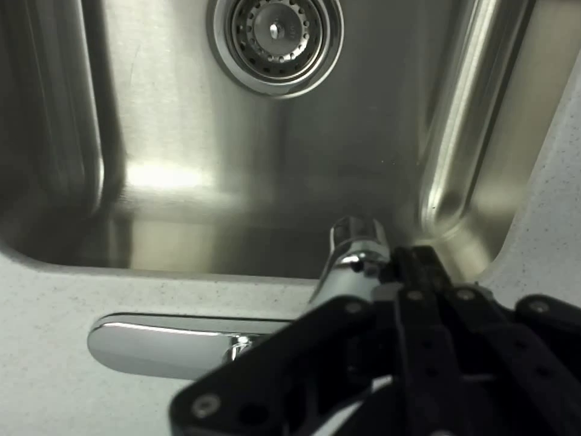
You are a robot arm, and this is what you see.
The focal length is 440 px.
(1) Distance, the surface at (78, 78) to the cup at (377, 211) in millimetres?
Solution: not visible
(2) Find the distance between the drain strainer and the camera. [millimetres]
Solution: 429
